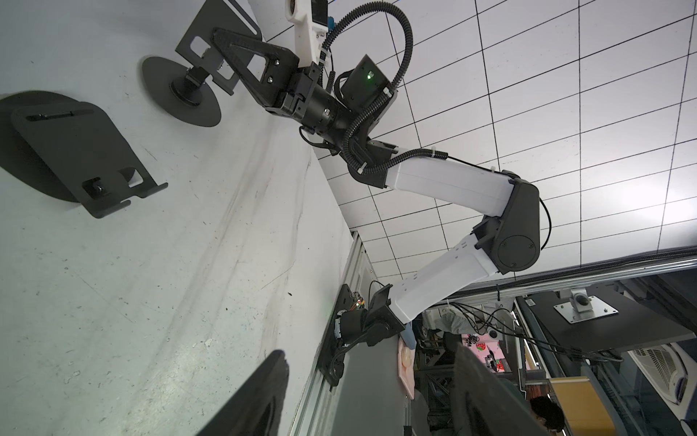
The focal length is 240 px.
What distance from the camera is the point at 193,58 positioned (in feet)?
0.86

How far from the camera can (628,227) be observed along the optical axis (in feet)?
2.01

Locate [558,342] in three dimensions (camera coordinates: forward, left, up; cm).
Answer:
(61.6, -49.8, -29.0)

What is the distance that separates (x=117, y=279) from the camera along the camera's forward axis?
0.21 metres

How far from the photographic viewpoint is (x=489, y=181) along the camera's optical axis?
0.35m

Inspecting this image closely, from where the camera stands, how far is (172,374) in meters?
0.23

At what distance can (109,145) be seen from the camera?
216mm

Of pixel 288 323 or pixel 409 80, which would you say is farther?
pixel 409 80

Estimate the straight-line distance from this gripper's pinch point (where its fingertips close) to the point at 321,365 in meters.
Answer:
0.40

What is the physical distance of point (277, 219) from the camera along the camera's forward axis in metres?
0.43

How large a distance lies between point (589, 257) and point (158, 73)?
0.98m

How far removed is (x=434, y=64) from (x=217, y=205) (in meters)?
0.50

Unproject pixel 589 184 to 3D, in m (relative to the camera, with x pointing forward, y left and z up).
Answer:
(0.586, -0.546, 0.078)

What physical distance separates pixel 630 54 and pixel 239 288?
2.601 ft

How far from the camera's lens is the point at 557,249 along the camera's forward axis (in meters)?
0.68

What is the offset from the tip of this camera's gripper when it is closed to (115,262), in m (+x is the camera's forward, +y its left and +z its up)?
(0.119, 0.215, 0.015)

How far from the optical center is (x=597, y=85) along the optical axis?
0.50m

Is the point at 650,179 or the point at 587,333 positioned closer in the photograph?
the point at 650,179

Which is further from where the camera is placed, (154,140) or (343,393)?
(343,393)

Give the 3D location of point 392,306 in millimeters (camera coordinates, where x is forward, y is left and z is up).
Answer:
(454, -60, -152)

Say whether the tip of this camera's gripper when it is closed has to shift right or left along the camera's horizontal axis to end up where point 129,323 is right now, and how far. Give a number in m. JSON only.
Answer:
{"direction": "left", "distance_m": 0.201}

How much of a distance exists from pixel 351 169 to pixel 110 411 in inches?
13.10

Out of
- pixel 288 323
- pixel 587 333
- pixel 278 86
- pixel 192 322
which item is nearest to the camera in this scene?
pixel 192 322

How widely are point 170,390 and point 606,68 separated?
32.77 inches

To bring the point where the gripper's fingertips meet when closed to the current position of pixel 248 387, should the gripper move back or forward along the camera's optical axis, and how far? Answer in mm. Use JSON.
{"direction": "back", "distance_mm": 27}

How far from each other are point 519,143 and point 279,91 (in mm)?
541

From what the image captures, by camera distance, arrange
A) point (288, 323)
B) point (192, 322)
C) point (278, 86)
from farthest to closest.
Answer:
1. point (288, 323)
2. point (278, 86)
3. point (192, 322)
